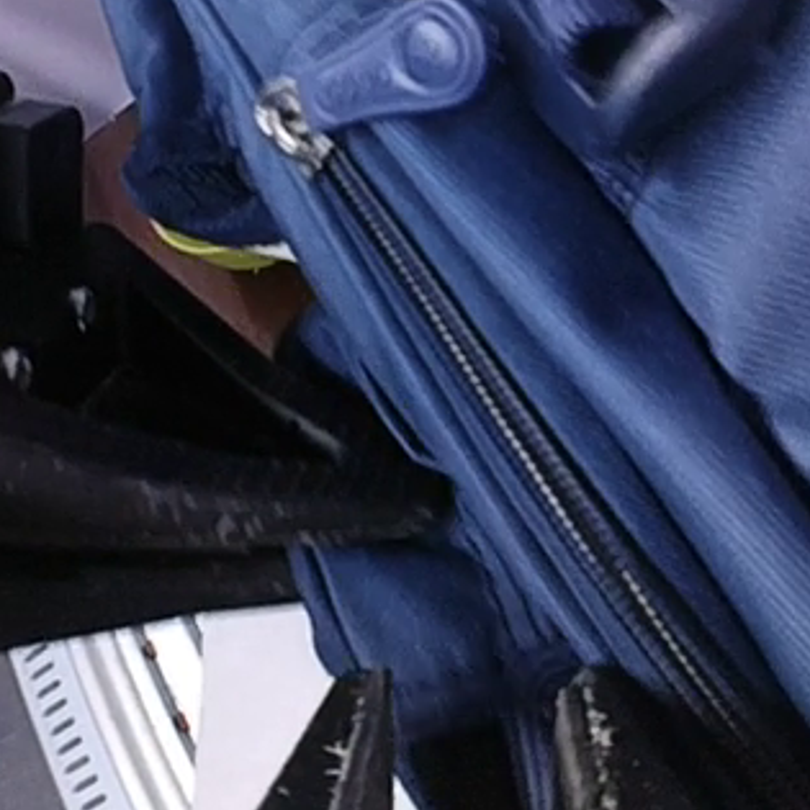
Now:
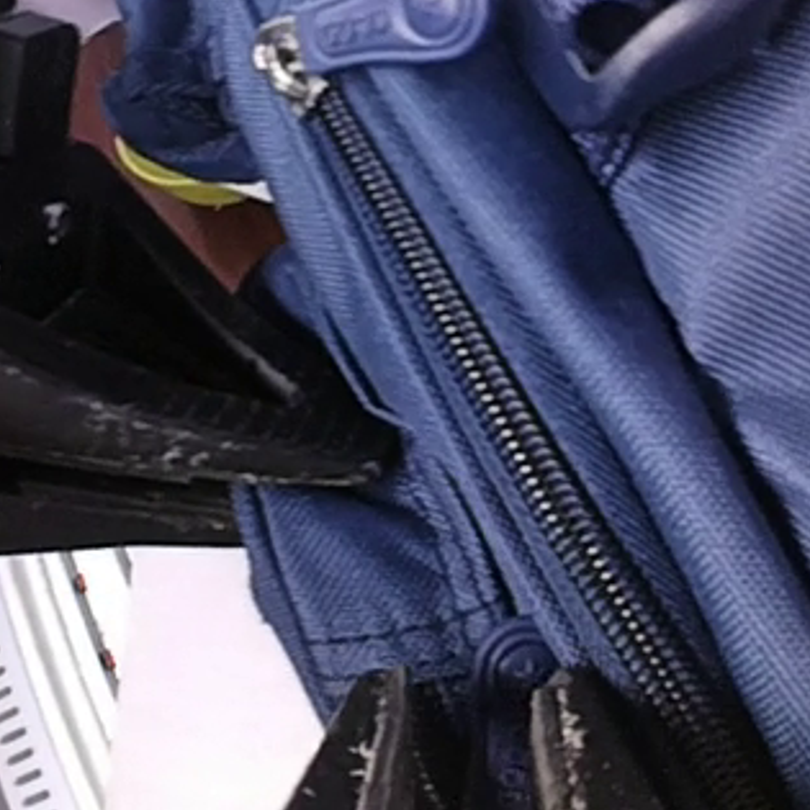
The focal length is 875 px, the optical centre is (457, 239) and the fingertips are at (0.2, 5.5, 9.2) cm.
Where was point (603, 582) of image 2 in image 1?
[640, 605]
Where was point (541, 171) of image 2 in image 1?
[554, 206]
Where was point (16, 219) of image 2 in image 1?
[43, 310]
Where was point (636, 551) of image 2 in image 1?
[672, 572]
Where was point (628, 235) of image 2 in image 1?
[652, 258]
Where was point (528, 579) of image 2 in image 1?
[564, 609]
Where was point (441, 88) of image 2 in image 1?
[446, 136]
